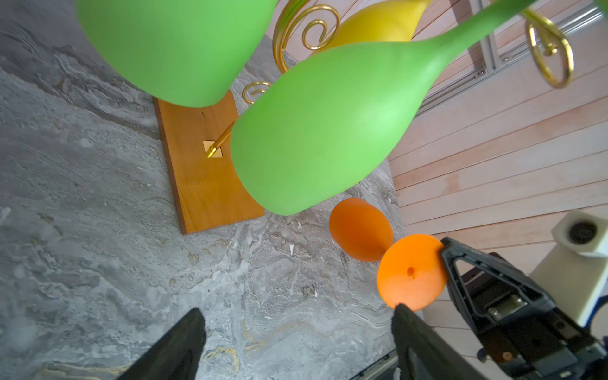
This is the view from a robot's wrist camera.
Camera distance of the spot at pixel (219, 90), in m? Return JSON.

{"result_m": 0.137}

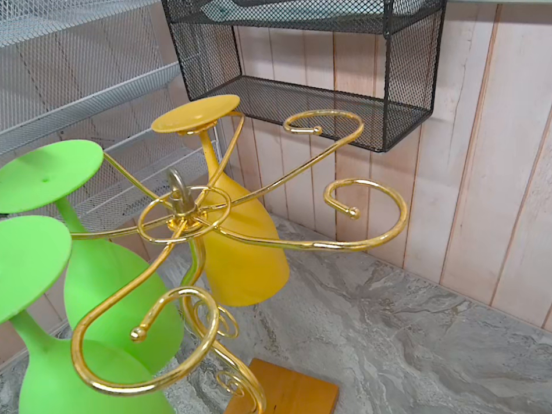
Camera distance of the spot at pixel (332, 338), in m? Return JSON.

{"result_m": 0.541}

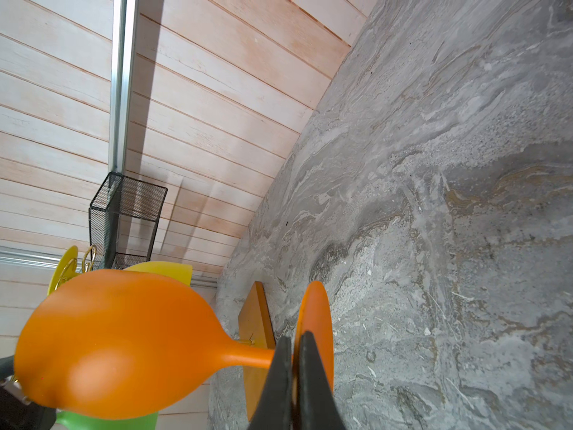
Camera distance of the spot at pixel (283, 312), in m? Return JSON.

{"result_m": 0.469}

